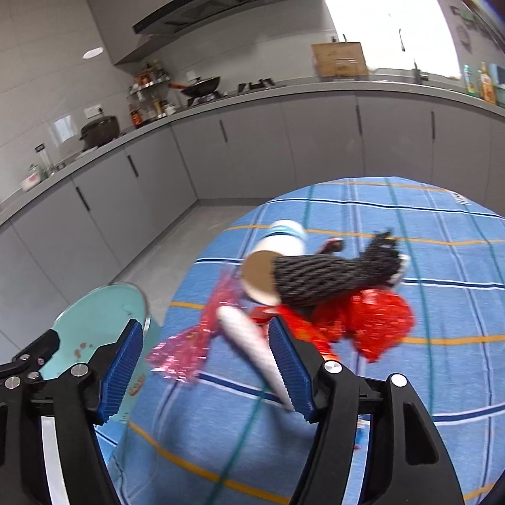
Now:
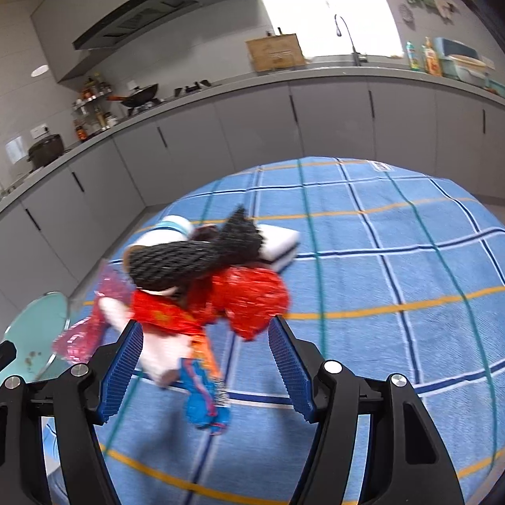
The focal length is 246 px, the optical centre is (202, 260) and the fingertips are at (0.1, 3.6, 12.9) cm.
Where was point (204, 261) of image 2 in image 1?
[355, 280]
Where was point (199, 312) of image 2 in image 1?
[326, 330]
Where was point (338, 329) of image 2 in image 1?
[441, 355]
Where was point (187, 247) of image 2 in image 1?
[338, 263]
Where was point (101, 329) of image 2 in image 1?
[208, 340]
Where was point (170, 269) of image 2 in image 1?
[325, 285]
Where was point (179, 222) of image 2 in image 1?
[297, 229]
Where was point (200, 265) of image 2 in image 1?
[351, 284]
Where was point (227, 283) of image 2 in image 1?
[365, 305]
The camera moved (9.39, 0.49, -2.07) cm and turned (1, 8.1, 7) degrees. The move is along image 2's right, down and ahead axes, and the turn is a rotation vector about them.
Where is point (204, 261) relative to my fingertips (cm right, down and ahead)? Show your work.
Same point in image 1: (355, 280)
Lens distortion: too large to triangulate
Estimated depth ~ 19.9 cm
Right of the camera = (x - centre x) * depth / focal length = (204 - 202) * 19.9 / 246 = 0.2 cm
Down from the camera = (y - centre y) * depth / focal length = (261 - 260) * 19.9 / 246 = 0.1 cm
Offset = (right, down, depth) - fingertips = (0.2, 0.1, 19.9) - (0.1, 3.6, 12.9) = (0.1, -3.5, 7.0) cm
Between the fingers? no
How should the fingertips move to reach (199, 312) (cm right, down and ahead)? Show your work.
Same point in image 1: (326, 330)
Lens distortion: too large to triangulate
Estimated depth ~ 22.8 cm
Right of the camera = (x - centre x) * depth / focal length = (199 - 202) * 22.8 / 246 = -0.3 cm
Down from the camera = (y - centre y) * depth / focal length = (312 - 260) * 22.8 / 246 = 4.8 cm
Offset = (right, down, depth) - fingertips = (-0.3, 4.8, 22.8) - (0.1, 3.6, 12.9) = (-0.4, 1.2, 9.9) cm
Between the fingers? no
